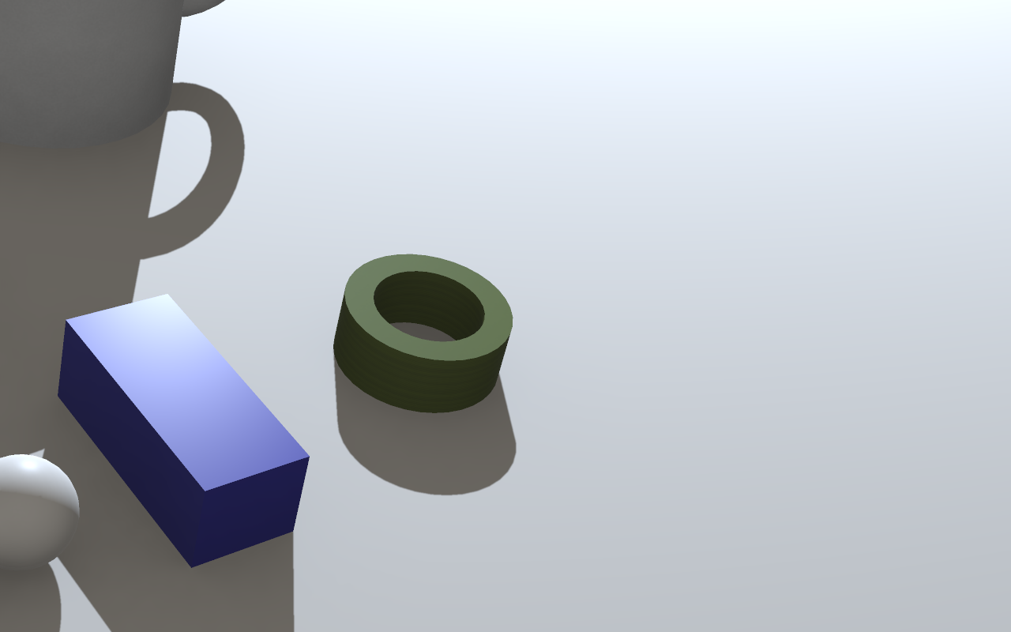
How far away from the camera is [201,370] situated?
46.7 cm

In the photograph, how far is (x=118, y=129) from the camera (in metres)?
0.58

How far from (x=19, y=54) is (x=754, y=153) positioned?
0.868 feet

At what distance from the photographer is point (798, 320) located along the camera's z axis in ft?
1.95

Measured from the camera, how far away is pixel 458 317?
21.25 inches

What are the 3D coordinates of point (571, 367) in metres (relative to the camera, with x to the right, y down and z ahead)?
(0.019, 0.015, 0.546)

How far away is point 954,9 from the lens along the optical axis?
814mm

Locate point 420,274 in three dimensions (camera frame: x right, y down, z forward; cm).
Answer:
(-2.4, -1.2, 53.5)

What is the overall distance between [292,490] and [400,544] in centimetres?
3.4

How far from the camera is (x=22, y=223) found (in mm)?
541

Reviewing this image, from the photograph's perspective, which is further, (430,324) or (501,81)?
(501,81)

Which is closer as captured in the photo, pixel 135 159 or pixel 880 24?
pixel 135 159

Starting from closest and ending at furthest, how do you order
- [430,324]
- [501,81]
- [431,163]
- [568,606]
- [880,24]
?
[568,606], [430,324], [431,163], [501,81], [880,24]

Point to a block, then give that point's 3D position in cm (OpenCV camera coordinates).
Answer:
(182,428), at (-7.8, 2.7, 44.9)

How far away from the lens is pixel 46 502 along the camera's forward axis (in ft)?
1.39

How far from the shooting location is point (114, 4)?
0.55 meters

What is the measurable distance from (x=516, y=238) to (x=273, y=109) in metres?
0.10

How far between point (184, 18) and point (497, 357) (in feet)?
0.70
